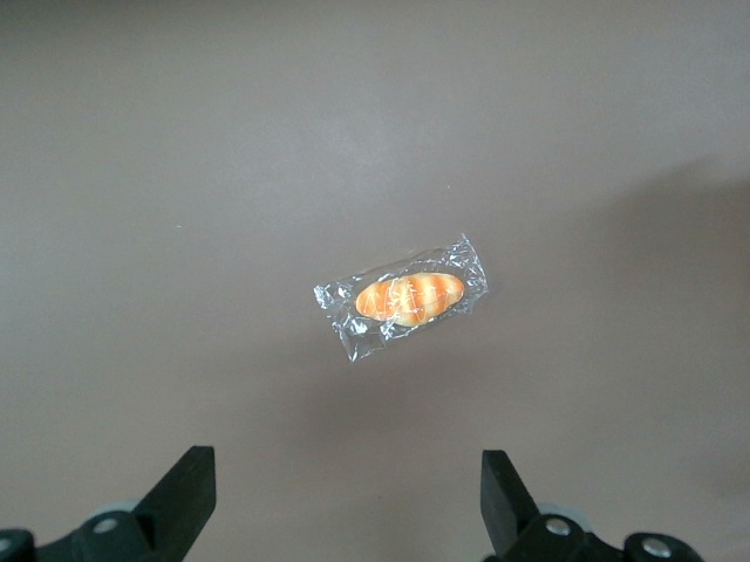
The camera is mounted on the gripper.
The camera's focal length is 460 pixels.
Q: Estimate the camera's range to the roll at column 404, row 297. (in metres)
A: Close to 0.545m.
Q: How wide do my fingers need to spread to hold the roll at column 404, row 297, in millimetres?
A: Probably around 62mm.
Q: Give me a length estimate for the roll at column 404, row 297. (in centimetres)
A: I'd say 13.2cm.
